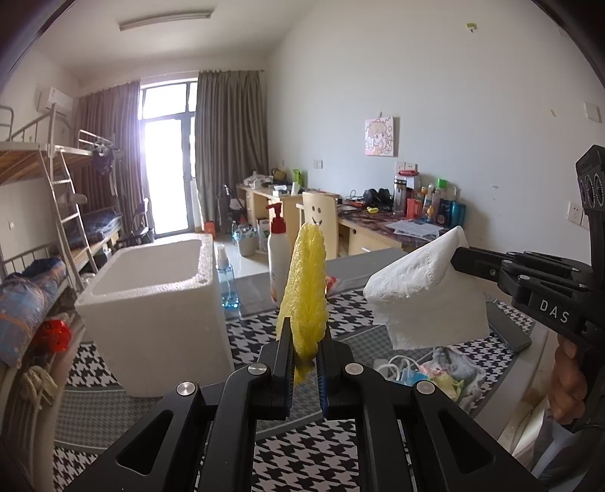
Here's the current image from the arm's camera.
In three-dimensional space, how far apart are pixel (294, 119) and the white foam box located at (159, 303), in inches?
115.9 inches
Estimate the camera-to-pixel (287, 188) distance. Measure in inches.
79.0 inches
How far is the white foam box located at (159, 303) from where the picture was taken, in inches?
7.5 inches
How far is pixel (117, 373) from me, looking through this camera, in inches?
7.7 inches
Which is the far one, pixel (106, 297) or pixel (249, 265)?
Pixel (249, 265)
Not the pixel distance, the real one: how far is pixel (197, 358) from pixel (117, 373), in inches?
4.7 inches
